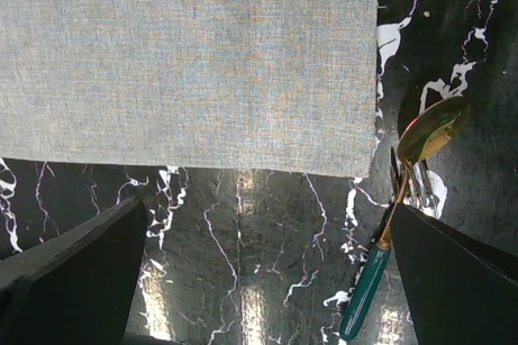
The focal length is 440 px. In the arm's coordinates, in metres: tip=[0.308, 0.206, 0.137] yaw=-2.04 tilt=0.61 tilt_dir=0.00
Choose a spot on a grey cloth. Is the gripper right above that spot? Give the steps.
Grey cloth: pixel (173, 24)
Spot straight below the gripper: (330, 122)
Error right in the picture: about -0.098 m
Error up in the picture: about 0.057 m
Picture right, in the arm's axes = (cos(yaw), sin(yaw)) = (cos(-2.04), sin(-2.04)) = (-0.452, -0.892)
Picture up, in the arm's axes = (-sin(yaw), cos(yaw)) = (0.892, -0.452)
Move = error right * picture right + error up * picture up = -0.098 * (-0.452, -0.892) + 0.057 * (0.892, -0.452) = (0.095, 0.062) m
Goal = tip + move = (0.308, 0.206) + (0.095, 0.062) = (0.403, 0.268) m
Distance to move = sqrt(0.095^2 + 0.062^2) = 0.113 m
Lined up (within 0.02 m)? 0.113 >= 0.02, so no
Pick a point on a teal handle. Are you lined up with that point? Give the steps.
Teal handle: pixel (369, 281)
Spot straight below the gripper: (330, 122)
Error right in the picture: about 0.030 m
Error up in the picture: about -0.100 m
Picture right, in the arm's axes = (cos(yaw), sin(yaw)) = (cos(-2.04), sin(-2.04)) = (-0.452, -0.892)
Picture up, in the arm's axes = (-sin(yaw), cos(yaw)) = (0.892, -0.452)
Move = error right * picture right + error up * picture up = 0.030 * (-0.452, -0.892) + (-0.100) * (0.892, -0.452) = (-0.103, 0.018) m
Goal = tip + move = (0.308, 0.206) + (-0.103, 0.018) = (0.205, 0.224) m
Distance to move = sqrt((-0.103)^2 + 0.018^2) = 0.105 m
Lined up (within 0.02 m)? 0.105 >= 0.02, so no
